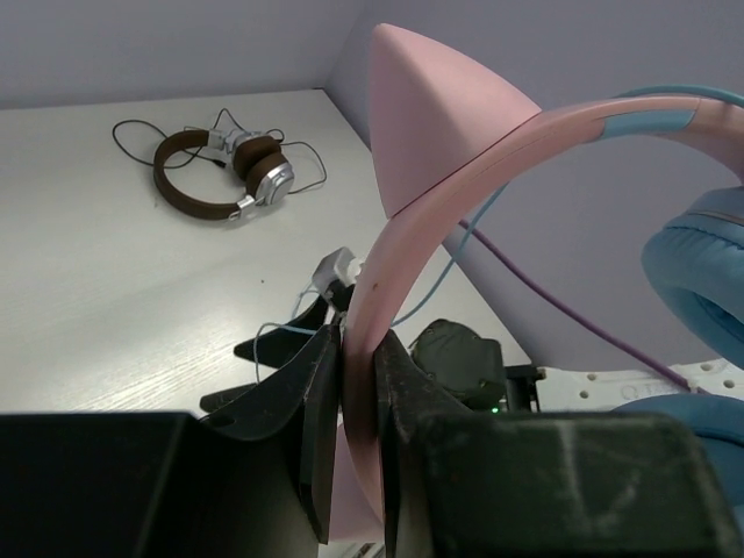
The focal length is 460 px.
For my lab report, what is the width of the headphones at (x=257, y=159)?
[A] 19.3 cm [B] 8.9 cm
A
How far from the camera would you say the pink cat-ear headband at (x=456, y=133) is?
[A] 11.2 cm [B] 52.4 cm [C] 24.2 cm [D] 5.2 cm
A
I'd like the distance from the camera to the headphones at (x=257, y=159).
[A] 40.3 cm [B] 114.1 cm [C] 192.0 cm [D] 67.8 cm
D
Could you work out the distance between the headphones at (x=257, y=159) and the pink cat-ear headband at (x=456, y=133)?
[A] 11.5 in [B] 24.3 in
B
